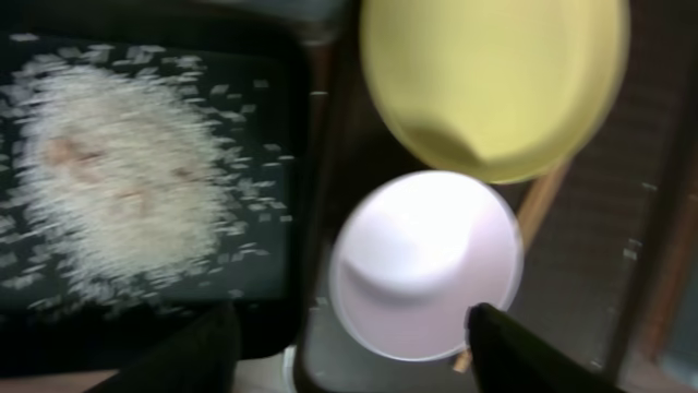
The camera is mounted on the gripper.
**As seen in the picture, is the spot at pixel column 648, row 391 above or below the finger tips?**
below

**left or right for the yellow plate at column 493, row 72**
right

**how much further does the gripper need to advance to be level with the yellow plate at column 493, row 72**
19.1 centimetres

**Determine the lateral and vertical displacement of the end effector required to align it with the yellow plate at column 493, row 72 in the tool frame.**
right 10.0 centimetres and up 4.2 centimetres

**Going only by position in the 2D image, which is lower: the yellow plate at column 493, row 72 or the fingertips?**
the fingertips

